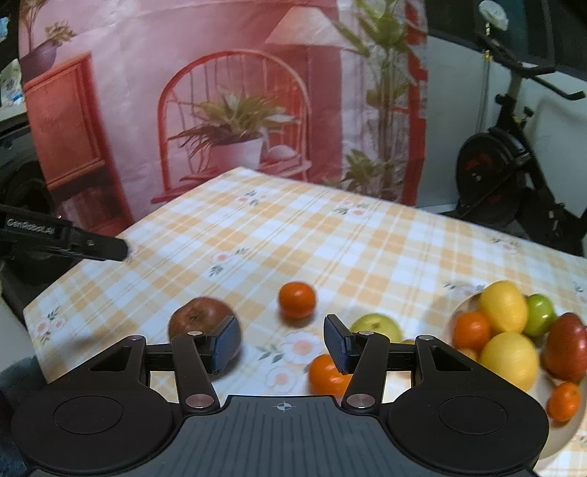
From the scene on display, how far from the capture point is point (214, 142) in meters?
0.647

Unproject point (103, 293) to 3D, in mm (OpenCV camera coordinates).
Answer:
(-248, 52, 322)

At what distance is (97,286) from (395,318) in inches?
15.60

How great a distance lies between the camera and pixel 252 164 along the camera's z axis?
0.718 m

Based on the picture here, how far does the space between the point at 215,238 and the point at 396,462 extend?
398 millimetres

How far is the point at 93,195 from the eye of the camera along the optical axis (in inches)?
22.59

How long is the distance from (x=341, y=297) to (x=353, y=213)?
0.637 ft

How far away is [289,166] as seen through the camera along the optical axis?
0.770m

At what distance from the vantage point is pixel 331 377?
0.190 metres

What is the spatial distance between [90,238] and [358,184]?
859 millimetres

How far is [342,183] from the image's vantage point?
2.852 feet

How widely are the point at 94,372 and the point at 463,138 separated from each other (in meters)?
1.725

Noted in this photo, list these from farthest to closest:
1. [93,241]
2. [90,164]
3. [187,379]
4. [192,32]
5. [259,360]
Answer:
1. [90,164]
2. [192,32]
3. [259,360]
4. [93,241]
5. [187,379]

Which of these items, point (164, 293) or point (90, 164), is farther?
point (90, 164)

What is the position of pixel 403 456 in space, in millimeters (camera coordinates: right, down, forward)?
(23, 38, 38)

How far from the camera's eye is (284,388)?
21.3cm

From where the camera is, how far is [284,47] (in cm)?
55.7

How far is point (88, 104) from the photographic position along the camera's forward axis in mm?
449

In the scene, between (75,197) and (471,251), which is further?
(75,197)

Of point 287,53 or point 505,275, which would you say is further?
point 287,53

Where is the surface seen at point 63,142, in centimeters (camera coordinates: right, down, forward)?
(-53.1, -27.6, 46.4)

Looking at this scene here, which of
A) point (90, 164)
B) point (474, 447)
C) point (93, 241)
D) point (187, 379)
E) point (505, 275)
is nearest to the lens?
point (474, 447)

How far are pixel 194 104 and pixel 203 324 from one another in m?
0.579
